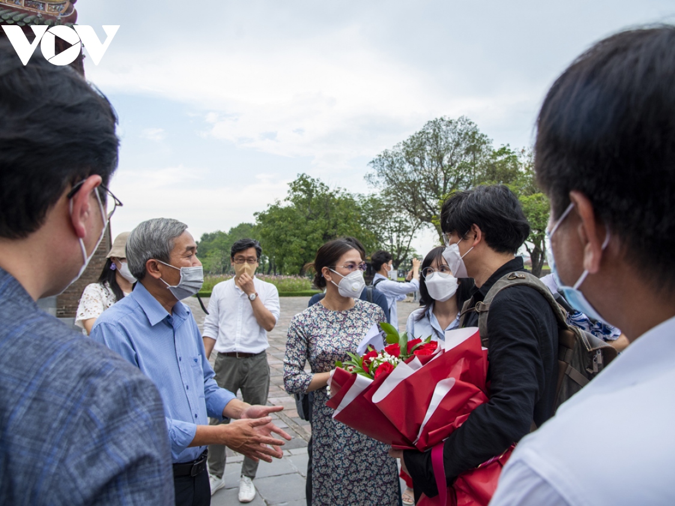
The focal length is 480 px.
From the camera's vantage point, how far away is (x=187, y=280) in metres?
2.66

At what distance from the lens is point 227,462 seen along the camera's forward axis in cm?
499

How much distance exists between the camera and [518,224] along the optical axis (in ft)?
7.26

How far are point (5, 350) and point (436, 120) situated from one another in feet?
130

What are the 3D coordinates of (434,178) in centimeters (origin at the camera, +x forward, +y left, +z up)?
(3821, -768, 590)

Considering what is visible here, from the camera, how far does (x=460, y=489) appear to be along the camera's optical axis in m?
1.86

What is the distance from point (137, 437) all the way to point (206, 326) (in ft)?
14.4

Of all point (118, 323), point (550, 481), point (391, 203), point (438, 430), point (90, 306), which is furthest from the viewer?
point (391, 203)

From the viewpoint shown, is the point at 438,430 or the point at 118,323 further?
the point at 118,323

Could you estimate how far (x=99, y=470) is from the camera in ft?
2.72

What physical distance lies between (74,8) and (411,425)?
8.08 metres

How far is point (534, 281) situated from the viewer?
6.35 feet

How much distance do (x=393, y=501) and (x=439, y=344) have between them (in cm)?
144

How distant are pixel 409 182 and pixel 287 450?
1406 inches

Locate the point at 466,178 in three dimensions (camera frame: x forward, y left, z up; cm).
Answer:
(3681, -987, 568)

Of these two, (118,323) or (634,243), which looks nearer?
(634,243)

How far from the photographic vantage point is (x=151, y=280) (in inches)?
102

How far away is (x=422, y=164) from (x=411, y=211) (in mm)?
4005

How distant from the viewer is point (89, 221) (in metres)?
1.11

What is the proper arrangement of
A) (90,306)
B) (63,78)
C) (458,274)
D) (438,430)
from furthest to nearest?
(90,306) > (458,274) > (438,430) > (63,78)

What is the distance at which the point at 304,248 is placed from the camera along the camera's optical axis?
131ft

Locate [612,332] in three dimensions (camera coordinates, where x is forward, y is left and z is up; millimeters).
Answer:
(3161, -1802, -523)

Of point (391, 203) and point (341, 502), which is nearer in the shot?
point (341, 502)
